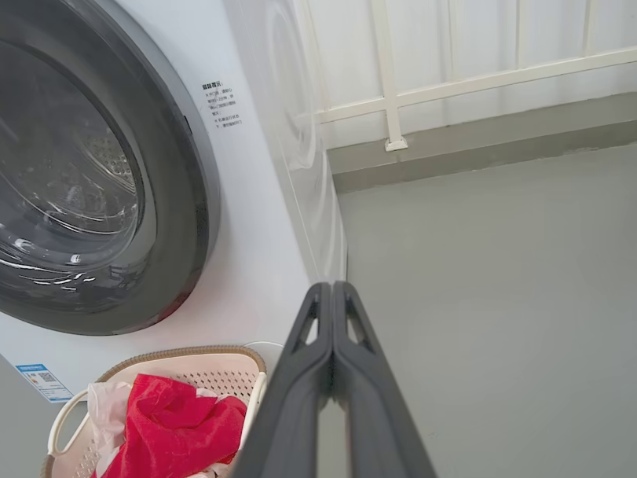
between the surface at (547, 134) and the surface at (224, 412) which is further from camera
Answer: The surface at (547, 134)
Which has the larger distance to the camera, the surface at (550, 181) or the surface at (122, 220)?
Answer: The surface at (550, 181)
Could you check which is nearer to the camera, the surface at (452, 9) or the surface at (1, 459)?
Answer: The surface at (1, 459)
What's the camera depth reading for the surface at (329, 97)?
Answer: 1282 mm
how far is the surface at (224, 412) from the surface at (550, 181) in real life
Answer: 995 mm
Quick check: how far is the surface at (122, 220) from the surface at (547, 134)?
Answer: 1193 mm
